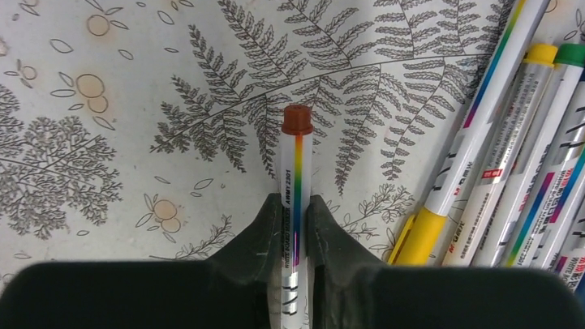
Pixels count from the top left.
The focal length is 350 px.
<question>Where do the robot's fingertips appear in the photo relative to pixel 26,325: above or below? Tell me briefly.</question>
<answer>In the photo, the robot's fingertips are above pixel 26,325.</answer>
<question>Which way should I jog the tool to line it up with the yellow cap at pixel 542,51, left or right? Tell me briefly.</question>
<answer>Pretty sure it's right.</answer>
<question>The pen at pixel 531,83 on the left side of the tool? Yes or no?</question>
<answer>No</answer>
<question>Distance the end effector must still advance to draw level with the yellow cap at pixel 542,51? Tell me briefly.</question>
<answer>Looks like 3.2 centimeters.</answer>
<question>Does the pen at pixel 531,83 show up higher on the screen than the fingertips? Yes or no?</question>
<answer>Yes.</answer>
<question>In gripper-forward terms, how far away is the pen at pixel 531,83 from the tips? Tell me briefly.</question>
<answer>Roughly 2.6 centimeters.</answer>
